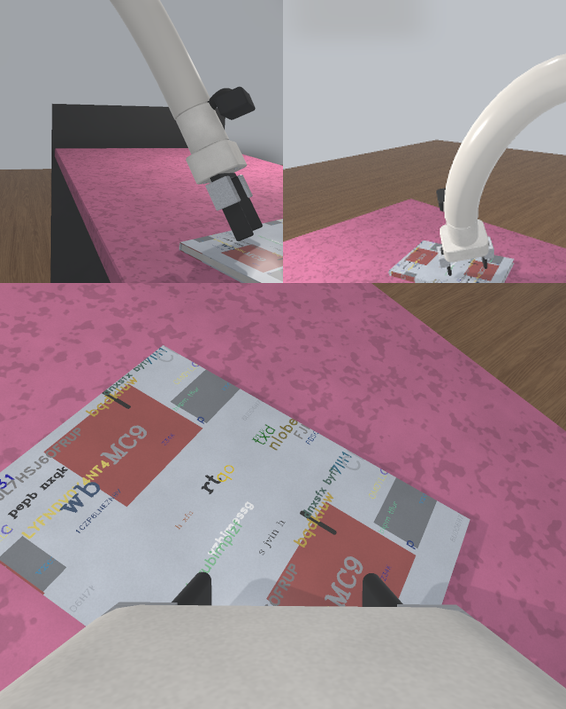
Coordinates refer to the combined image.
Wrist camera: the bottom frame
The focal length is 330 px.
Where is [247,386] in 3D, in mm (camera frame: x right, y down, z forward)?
(-24, -73, 222)

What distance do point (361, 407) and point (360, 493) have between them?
7.4cm

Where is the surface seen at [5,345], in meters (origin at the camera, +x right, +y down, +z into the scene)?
(-0.176, -0.095, 0.210)

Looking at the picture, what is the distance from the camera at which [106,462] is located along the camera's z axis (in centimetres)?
17.2

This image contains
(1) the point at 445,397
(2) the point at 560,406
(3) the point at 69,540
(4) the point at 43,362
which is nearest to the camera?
(3) the point at 69,540

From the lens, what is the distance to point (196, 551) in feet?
0.516

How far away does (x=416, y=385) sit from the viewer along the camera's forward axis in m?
0.245

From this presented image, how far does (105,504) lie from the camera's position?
0.161 metres

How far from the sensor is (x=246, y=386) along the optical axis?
0.728 feet

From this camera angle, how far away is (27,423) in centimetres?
18.7

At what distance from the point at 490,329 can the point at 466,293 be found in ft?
0.879

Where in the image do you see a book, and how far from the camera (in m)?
(212,505), 0.169 m

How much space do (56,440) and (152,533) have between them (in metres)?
0.074

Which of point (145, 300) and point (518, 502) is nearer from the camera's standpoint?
point (518, 502)

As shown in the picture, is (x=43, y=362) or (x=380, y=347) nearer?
(x=43, y=362)

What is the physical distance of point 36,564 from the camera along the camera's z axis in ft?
0.475

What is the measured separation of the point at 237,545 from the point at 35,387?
158 millimetres

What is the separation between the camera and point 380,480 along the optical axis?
190 mm
